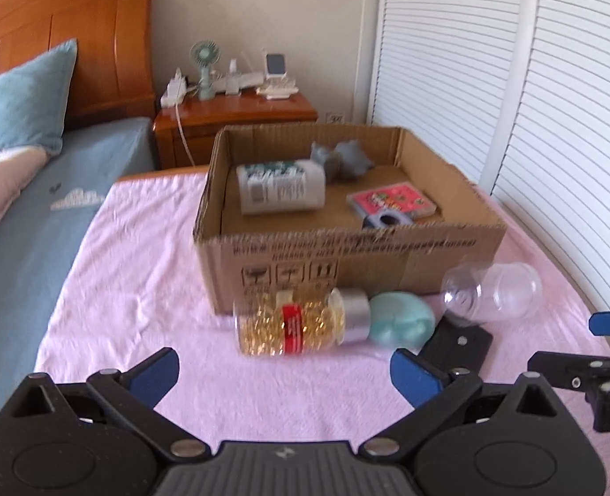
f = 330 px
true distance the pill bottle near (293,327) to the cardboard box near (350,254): 65 millimetres
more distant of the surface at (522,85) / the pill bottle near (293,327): The surface at (522,85)
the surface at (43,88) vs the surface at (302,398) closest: The surface at (302,398)
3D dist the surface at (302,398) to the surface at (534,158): 617 millimetres
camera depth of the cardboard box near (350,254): 229 millimetres
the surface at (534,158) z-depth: 514 millimetres
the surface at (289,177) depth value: 305 millimetres
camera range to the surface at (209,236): 245 millimetres
